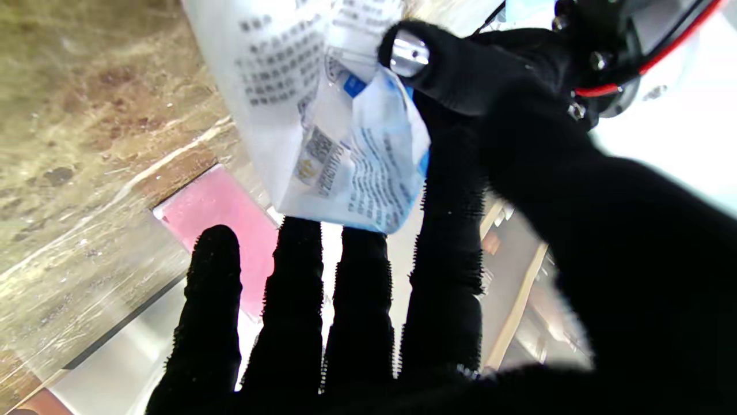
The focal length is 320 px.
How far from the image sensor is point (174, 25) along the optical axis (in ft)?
0.33

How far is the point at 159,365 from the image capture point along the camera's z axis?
1.751 ft

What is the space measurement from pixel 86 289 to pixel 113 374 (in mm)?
384

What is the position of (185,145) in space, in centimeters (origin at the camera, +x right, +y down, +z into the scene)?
(-9.4, -3.3, 17.1)

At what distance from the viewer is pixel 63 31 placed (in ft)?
0.25

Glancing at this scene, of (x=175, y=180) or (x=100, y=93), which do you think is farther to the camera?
(x=175, y=180)

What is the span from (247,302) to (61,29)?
17.5 centimetres

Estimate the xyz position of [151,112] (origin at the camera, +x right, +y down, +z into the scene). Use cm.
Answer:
(-8.4, -3.8, 12.7)

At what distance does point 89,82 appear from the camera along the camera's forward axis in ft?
0.31

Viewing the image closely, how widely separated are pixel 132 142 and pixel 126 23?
2.39 inches

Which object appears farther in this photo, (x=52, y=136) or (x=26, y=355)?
(x=26, y=355)

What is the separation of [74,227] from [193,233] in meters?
0.07

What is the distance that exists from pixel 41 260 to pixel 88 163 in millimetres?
75

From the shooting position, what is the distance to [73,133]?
0.11 meters

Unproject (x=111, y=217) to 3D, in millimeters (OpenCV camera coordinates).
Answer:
(-137, 6, 174)

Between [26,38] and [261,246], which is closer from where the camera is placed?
[26,38]

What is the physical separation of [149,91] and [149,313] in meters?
0.56

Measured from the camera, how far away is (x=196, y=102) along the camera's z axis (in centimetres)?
14.5

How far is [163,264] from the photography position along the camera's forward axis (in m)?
0.36

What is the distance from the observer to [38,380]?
369mm

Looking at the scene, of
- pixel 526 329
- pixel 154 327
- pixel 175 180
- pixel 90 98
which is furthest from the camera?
pixel 526 329

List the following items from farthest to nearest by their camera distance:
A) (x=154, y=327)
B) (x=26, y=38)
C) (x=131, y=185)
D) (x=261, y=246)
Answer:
(x=154, y=327)
(x=261, y=246)
(x=131, y=185)
(x=26, y=38)

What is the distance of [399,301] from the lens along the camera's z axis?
2.403ft
